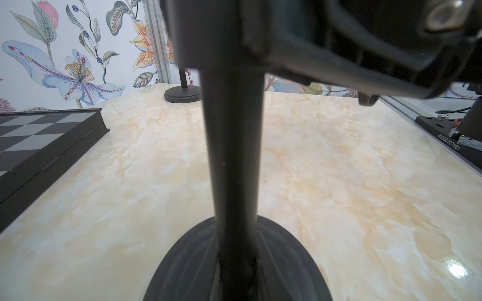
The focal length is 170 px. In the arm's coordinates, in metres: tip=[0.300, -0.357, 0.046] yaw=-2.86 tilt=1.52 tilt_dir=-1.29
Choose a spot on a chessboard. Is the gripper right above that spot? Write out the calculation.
Chessboard: at (46, 139)
Spot straight below the gripper: (239, 283)
Error right in the picture: about -0.230 m
Error up in the picture: about 0.122 m
Picture right, in the arm's axes = (cos(yaw), sin(yaw)) = (cos(-2.86), sin(-2.86)) = (-0.961, -0.278)
Picture up, in the arm's axes = (-sin(yaw), cos(yaw)) = (0.278, -0.961)
Move = error right * picture right + error up * picture up = -0.230 * (-0.961, -0.278) + 0.122 * (0.278, -0.961) = (0.255, -0.053) m
Goal = tip + move = (0.300, -0.357) + (0.255, -0.053) = (0.555, -0.410) m
Length of the move = sqrt(0.255^2 + (-0.053)^2) = 0.260 m
Lined up (within 0.02 m)? 0.260 >= 0.02, so no
